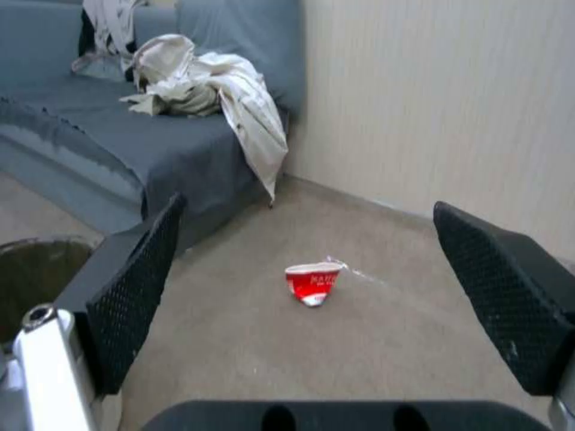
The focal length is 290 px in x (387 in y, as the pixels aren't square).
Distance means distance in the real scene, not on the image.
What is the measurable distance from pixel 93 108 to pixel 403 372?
3.881 ft

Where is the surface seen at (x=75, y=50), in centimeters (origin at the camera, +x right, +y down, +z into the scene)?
(-116.6, -68.6, 158.8)

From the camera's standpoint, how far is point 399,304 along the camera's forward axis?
822 mm

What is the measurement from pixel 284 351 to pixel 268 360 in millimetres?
43

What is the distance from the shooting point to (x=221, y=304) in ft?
2.612

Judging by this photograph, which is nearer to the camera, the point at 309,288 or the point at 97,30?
the point at 309,288

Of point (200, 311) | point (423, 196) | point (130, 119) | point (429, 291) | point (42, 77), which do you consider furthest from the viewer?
point (42, 77)

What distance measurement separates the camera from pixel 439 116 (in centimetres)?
106.8

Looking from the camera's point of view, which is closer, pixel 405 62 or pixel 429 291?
pixel 429 291

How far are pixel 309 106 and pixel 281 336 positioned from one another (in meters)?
0.831

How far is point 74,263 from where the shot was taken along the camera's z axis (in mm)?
534

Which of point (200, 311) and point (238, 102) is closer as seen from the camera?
point (200, 311)

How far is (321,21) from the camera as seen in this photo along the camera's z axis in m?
1.176

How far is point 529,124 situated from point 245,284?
3.244 ft

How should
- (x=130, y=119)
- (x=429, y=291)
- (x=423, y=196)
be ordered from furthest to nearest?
(x=423, y=196) → (x=130, y=119) → (x=429, y=291)

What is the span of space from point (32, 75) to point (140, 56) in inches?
28.03

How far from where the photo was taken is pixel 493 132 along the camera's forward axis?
1002 millimetres

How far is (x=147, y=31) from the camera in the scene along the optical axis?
1.437 m

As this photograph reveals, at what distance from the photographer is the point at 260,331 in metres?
0.730

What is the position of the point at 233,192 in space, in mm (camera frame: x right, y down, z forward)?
(-193, -65, 1024)

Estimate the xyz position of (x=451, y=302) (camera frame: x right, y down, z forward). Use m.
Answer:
(0.465, 0.183, 0.835)

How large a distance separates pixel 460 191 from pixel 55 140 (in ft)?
4.672

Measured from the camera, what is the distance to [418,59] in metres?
1.050
